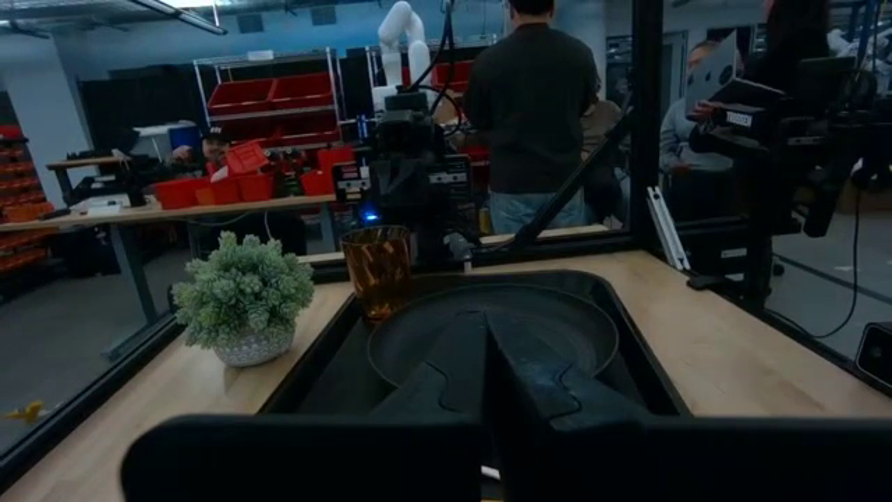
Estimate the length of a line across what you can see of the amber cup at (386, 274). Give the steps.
Physical span ≈ 7.7 cm
Opposite edges: (350, 276), (410, 273)
Span in the image = sqrt((410 - 350)^2 + (276 - 273)^2) = 60 px
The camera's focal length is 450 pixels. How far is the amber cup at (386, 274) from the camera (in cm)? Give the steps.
Depth = focal length * physical span / span in the image = 450 * 7.7 / 60 = 57.8 cm
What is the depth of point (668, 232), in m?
0.688
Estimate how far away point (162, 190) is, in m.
2.115
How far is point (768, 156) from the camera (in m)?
0.653
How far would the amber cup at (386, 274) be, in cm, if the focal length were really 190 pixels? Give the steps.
Depth = focal length * physical span / span in the image = 190 * 7.7 / 60 = 24.4 cm
